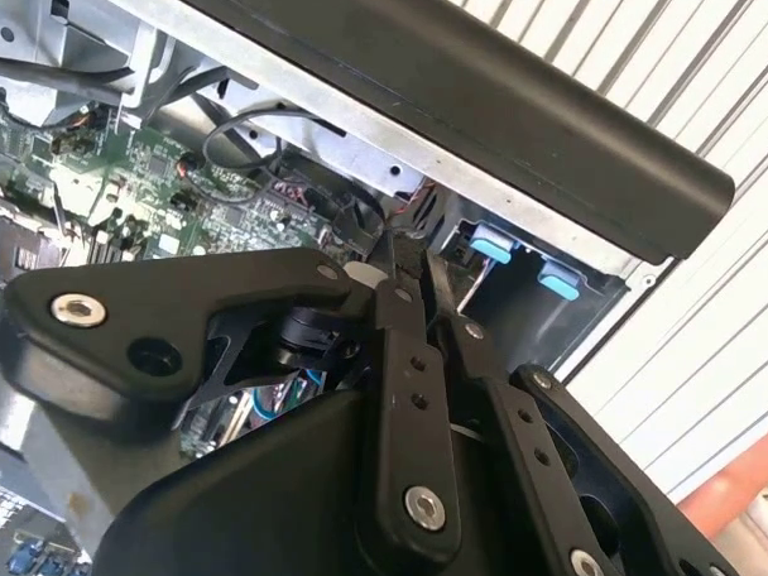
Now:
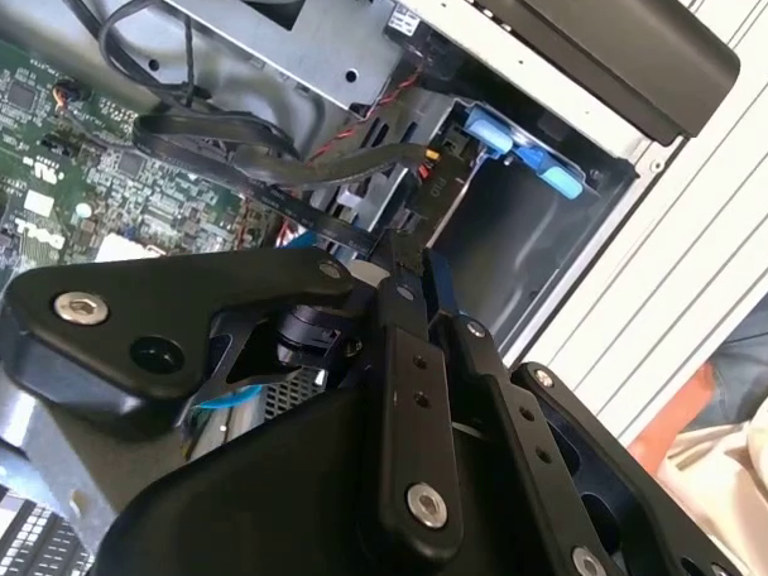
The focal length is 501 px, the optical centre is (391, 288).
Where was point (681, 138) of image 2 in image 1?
[672, 259]
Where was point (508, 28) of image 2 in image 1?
[497, 177]
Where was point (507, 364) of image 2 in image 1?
hidden
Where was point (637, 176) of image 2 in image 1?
[628, 289]
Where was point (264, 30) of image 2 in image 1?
[323, 138]
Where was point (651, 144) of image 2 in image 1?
[640, 263]
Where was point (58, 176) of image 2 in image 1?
[182, 223]
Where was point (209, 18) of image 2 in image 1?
[281, 131]
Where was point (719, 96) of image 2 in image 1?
[712, 222]
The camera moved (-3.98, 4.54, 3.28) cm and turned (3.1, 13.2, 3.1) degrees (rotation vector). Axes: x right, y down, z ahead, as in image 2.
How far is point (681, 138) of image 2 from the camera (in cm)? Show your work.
In image 1: (672, 259)
Lens distortion: small
With the camera's turn undone = (672, 259) rotated by (-3.1, -13.2, -3.1) degrees = (534, 277)
Shift in x = 534 − 681 = -147 px
Pixels from centre = 534 − 391 = 143 px
Depth = (focal length × move right − pixels from centre × move ahead) / shift = (501 × (-3.98) − 143 × 3.28) / (-147) = (-1993.98 − 469.04) / (-147) = -2463.02 / (-147) = 16.8 cm
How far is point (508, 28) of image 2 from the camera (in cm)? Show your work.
In image 1: (497, 177)
Lens distortion: small
With the camera's turn undone = (497, 177) rotated by (-3.1, -13.2, -3.1) degrees = (374, 205)
Shift in y = 205 − 28 = 177 px
Pixels from centre = 205 − 288 = -83 px
Depth = (focal length × move down − pixels from centre × move ahead) / shift = (501 × 4.54 − (-83) × 3.28) / 177 = (2274.54 − (-272.24)) / 177 = 2546.78 / 177 = 14.4 cm
